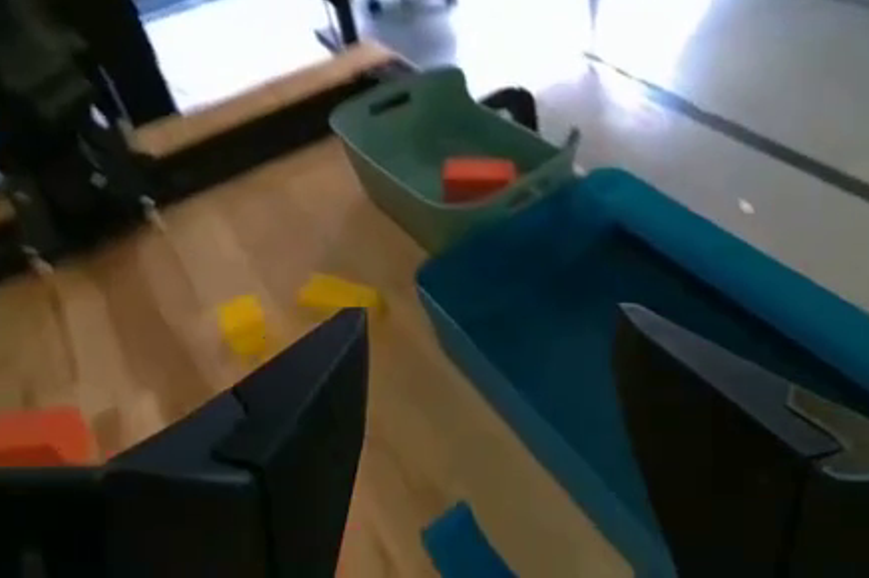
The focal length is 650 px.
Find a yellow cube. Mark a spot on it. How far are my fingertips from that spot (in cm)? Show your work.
Where the fingertips would meet: pixel (498, 332), depth ≈ 10.9 cm
Yellow cube: pixel (240, 315), depth ≈ 48.9 cm
Forward = object depth - fingertip depth = 48.9 - 10.9 = 38.0 cm
Right of the fingertips ≈ -15.8 cm
Down from the fingertips ≈ 5.2 cm
Straight-line distance = sqrt(forward^2 + right^2 + down^2) = sqrt(38.0^2 + (-15.8)^2 + 5.2^2) = 41.5 cm
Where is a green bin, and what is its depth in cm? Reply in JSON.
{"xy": [413, 122], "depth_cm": 67.8}
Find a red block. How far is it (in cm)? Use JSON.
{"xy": [40, 437], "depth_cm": 41.9}
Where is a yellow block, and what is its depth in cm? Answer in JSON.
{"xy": [329, 291], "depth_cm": 50.9}
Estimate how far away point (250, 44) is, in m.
3.07
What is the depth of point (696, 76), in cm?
241.0
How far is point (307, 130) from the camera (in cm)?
72.1
